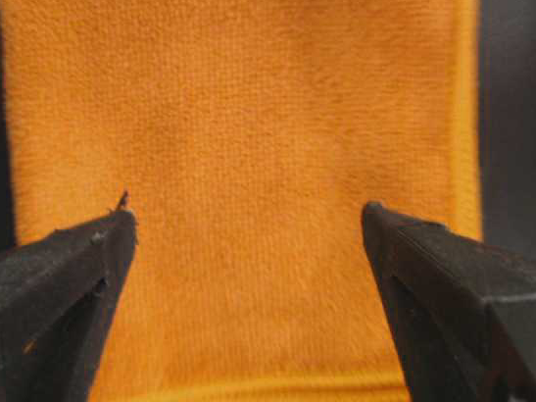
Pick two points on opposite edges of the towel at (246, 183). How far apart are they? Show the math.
True size ≈ 14.2 cm
Endpoints: (14, 188), (478, 180)
Apparent size = √((478 - 14)² + (188 - 180)²) = 464 px
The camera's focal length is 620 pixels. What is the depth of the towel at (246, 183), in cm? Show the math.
Depth = focal length · true size / apparent size = 620 · 14.2 / 464 = 19.0 cm
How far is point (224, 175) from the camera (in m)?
0.187
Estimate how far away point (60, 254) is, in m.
0.111
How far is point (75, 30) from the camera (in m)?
0.184
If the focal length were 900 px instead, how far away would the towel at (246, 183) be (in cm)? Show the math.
Depth = focal length · true size / apparent size = 900 · 14.2 / 464 = 27.5 cm
